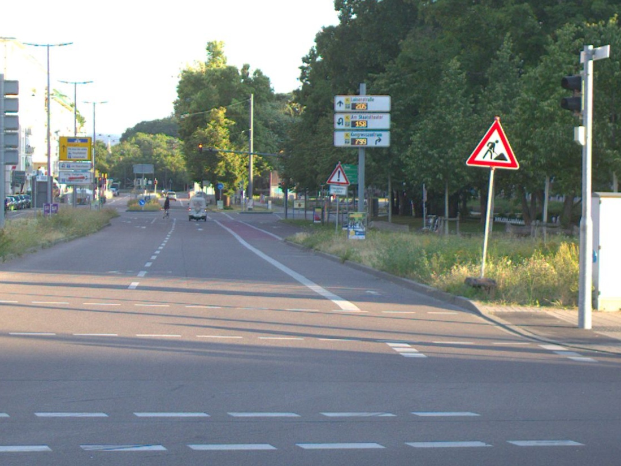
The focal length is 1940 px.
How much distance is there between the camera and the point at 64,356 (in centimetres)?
1958

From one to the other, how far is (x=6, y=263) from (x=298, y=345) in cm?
1822

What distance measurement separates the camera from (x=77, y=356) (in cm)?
1976

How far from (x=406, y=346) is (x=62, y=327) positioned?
13.5 ft

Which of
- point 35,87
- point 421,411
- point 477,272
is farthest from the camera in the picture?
point 35,87

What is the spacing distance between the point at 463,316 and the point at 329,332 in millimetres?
4729

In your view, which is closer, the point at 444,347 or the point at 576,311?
the point at 444,347

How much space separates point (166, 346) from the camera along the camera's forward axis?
69.4 feet

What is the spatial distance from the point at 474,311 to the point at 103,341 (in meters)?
9.54

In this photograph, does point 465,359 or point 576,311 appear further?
point 576,311

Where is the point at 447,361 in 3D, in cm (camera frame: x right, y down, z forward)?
(148, 138, 2114)

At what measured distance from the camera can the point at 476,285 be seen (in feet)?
106

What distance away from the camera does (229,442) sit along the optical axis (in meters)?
12.9

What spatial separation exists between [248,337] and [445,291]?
1195cm

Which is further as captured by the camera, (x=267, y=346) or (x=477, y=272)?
(x=477, y=272)

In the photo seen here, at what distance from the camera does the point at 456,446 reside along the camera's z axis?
512 inches

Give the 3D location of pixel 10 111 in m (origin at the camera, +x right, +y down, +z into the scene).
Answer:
(-9.88, -3.97, 63.48)

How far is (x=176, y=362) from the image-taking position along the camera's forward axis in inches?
763

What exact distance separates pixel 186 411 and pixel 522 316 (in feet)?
44.9

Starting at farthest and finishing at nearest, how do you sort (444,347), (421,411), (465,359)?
(444,347) → (465,359) → (421,411)

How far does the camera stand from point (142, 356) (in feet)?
65.6

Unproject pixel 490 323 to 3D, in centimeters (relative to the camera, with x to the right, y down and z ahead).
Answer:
(251, 125, 2716)

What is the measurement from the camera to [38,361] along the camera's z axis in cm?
1901
